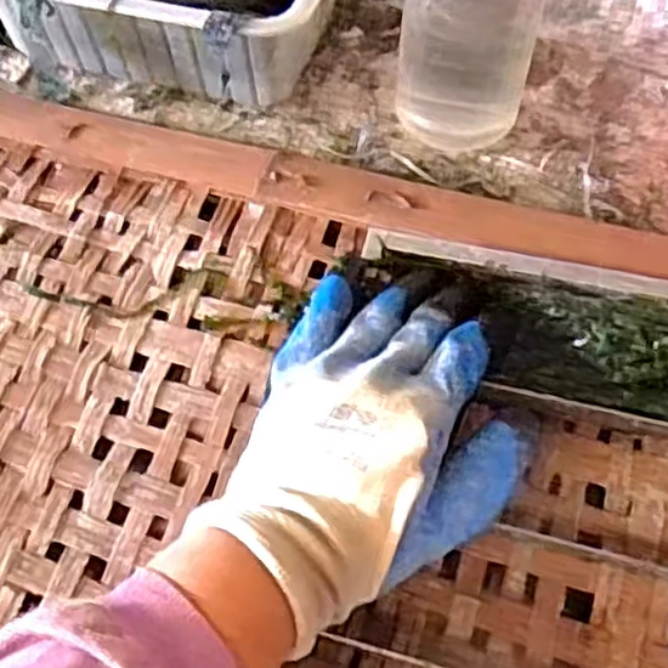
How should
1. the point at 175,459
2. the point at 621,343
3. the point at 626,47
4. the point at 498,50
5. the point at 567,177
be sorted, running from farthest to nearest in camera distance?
1. the point at 626,47
2. the point at 567,177
3. the point at 498,50
4. the point at 175,459
5. the point at 621,343

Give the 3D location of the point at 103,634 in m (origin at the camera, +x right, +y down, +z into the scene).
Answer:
(-0.077, 0.100, 0.275)

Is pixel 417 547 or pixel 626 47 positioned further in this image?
pixel 626 47

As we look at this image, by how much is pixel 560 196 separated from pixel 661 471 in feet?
0.698

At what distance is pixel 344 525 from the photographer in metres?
0.328

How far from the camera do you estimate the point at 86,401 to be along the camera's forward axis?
437 millimetres

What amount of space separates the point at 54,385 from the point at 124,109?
0.235 meters

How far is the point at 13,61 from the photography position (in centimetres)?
60.4

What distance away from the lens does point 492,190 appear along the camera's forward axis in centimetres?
53.4

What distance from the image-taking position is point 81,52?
578mm

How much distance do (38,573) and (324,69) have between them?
1.317 feet

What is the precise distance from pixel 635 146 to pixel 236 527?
16.05 inches

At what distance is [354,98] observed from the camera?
58.7 cm

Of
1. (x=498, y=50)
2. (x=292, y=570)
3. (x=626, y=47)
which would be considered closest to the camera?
(x=292, y=570)

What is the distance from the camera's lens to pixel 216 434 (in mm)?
422

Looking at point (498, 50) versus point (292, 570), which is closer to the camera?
point (292, 570)

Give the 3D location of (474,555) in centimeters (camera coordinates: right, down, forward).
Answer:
(6.5, 10.3, 38.5)

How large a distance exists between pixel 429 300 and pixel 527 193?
0.175 meters

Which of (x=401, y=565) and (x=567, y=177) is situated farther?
(x=567, y=177)

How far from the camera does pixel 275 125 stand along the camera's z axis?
56.5 cm

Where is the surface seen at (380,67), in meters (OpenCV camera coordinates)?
(0.035, -0.202, 0.605)

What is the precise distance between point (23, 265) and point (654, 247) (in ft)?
1.164

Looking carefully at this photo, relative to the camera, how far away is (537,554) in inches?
15.01
